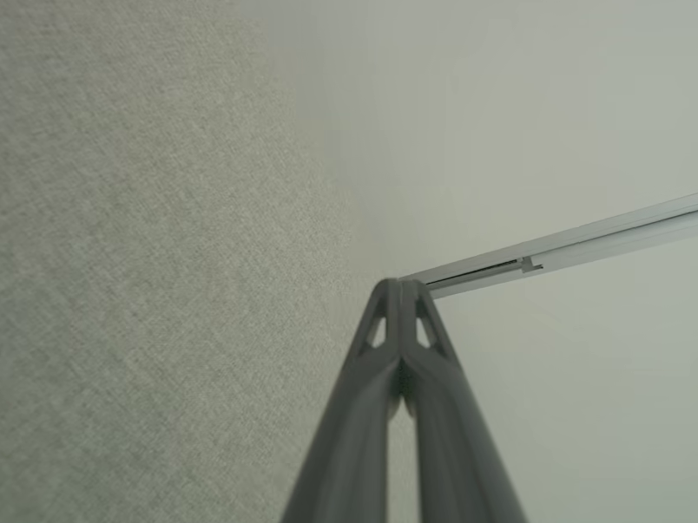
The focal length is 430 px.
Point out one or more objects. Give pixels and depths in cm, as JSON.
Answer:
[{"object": "thin metal rail", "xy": [689, 211], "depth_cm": 57.6}]

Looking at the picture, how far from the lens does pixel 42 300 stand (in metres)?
0.152

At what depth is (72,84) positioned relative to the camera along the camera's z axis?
18.3 cm

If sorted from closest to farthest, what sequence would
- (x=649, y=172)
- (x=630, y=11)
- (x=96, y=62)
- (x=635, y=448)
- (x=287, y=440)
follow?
1. (x=96, y=62)
2. (x=287, y=440)
3. (x=630, y=11)
4. (x=649, y=172)
5. (x=635, y=448)

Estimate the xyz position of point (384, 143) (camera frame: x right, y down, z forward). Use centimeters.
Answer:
(5.7, -19.0, 68.1)

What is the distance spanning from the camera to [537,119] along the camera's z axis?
59.0 cm

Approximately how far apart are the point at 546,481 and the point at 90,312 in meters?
1.036

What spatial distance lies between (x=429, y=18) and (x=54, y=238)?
0.576 metres

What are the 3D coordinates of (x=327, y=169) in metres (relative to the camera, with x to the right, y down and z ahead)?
(-0.017, -0.079, 0.367)

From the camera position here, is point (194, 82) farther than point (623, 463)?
No

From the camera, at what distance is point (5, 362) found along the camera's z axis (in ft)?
0.456

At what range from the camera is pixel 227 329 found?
0.699 feet

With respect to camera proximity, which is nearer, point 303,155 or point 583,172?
point 303,155

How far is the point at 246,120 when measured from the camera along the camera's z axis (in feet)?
0.921

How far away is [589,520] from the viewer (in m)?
0.915

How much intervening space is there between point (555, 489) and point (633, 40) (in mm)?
920

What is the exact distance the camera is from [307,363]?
256 millimetres

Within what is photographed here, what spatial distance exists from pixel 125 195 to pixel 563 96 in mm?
585
